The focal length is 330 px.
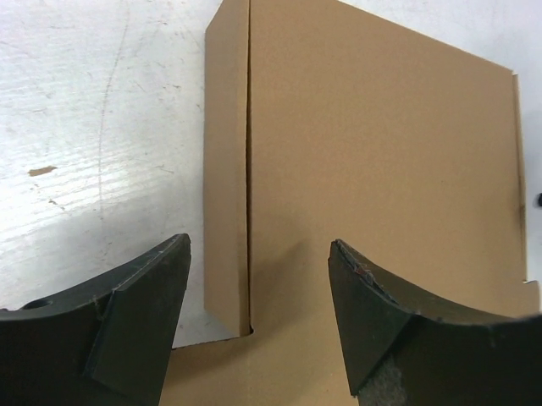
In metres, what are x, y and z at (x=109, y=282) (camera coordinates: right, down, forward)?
(-0.043, 0.021, 0.090)

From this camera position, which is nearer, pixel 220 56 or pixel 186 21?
pixel 220 56

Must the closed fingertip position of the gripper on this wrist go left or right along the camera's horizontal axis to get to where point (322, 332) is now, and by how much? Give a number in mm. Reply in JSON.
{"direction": "right", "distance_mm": 33}

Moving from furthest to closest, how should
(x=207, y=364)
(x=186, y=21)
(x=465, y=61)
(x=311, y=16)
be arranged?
1. (x=465, y=61)
2. (x=186, y=21)
3. (x=311, y=16)
4. (x=207, y=364)

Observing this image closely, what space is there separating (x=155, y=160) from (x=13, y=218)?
7.7 centimetres

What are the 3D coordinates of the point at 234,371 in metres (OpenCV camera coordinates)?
(-0.016, 0.077, 0.155)

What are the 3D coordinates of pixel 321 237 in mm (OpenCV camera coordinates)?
(28, 16, 179)

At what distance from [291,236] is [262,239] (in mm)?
17

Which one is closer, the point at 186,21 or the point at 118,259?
the point at 118,259

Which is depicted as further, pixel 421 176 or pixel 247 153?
pixel 421 176

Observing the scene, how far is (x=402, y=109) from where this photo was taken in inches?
8.57

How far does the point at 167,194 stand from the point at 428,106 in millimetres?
186

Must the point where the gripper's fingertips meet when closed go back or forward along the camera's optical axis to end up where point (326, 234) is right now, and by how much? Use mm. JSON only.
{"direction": "forward", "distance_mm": 31}

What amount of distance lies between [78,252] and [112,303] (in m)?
0.12

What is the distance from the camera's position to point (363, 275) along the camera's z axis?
0.320 ft

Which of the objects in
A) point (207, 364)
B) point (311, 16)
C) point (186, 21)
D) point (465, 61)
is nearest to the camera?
point (207, 364)

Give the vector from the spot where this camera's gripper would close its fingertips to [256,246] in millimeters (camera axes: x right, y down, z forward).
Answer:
(-1, 2, 14)

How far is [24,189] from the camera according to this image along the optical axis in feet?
0.56

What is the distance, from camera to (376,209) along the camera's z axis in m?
0.20

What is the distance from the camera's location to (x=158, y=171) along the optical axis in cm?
20.1

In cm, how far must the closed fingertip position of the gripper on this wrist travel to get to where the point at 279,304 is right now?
3.8

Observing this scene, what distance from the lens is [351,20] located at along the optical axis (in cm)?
20.0

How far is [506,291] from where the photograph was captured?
0.26m

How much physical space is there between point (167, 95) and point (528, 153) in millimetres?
438

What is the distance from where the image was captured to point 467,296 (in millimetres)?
232

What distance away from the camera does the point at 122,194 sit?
0.19 m

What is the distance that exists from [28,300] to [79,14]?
0.16m
